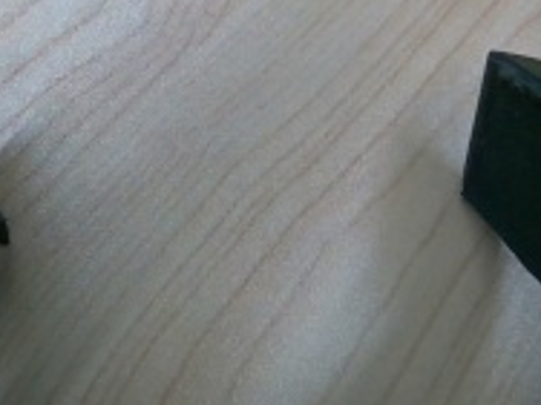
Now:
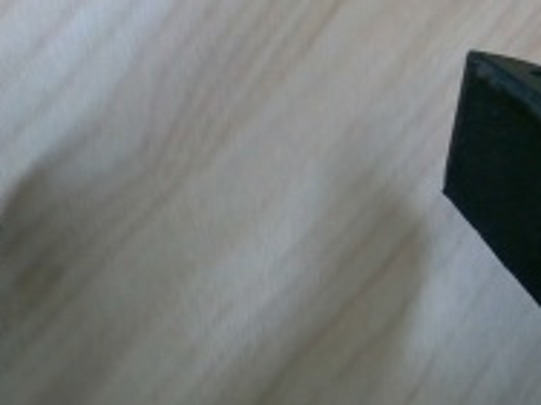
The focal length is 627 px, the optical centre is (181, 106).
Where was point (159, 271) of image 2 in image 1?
[165, 135]
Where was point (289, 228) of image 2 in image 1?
[293, 92]
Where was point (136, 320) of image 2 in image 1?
[143, 180]
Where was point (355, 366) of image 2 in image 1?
[365, 217]
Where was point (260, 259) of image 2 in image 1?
[265, 122]
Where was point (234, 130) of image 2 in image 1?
[235, 6]
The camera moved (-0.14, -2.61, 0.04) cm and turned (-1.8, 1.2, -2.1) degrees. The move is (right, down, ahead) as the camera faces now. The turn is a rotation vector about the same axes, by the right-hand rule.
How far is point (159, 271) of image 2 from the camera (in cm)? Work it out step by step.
In image 1: (165, 135)
Lens distortion: small
Corrected for the turn = (165, 135) rotated by (1.8, -1.2, 2.1) degrees = (151, 114)
Disparity in y = 114 − 271 = -157 px
Pixels from centre = 114 − 106 = 8 px
Depth = (focal length × move down − pixels from centre × move ahead) / disparity = (627 × (-2.61) − 8 × 0.04) / (-157) = (-1636.47 − 0.32) / (-157) = -1636.79 / (-157) = 10.4 cm
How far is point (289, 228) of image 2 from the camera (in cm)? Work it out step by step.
In image 1: (293, 92)
Lens distortion: small
Corrected for the turn = (293, 92) rotated by (1.8, -1.2, 2.1) degrees = (280, 76)
Disparity in y = 76 − 228 = -152 px
Pixels from centre = 76 − 106 = -30 px
Depth = (focal length × move down − pixels from centre × move ahead) / disparity = (627 × (-2.61) − (-30) × 0.04) / (-152) = (-1636.47 − (-1.2)) / (-152) = -1635.27 / (-152) = 10.8 cm
